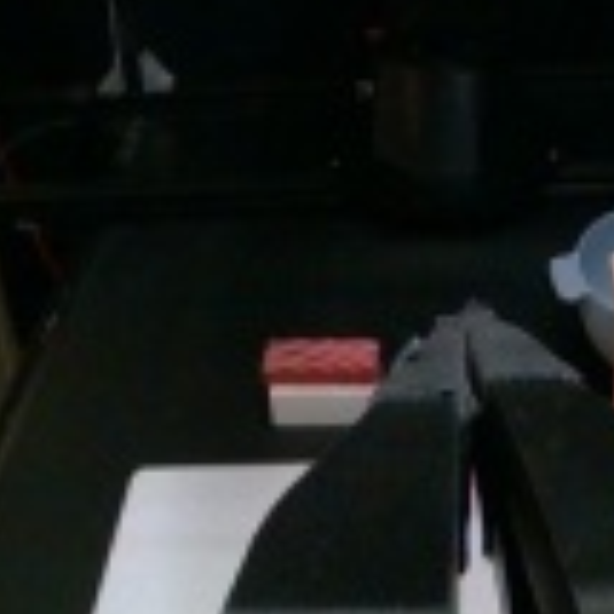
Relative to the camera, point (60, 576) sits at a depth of 550 millimetres.
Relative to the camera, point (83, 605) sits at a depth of 533 millimetres.
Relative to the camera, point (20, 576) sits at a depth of 553 millimetres.
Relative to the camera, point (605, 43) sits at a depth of 1005 millimetres.
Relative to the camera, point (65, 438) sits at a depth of 631 millimetres.
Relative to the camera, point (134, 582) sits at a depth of 540 millimetres.
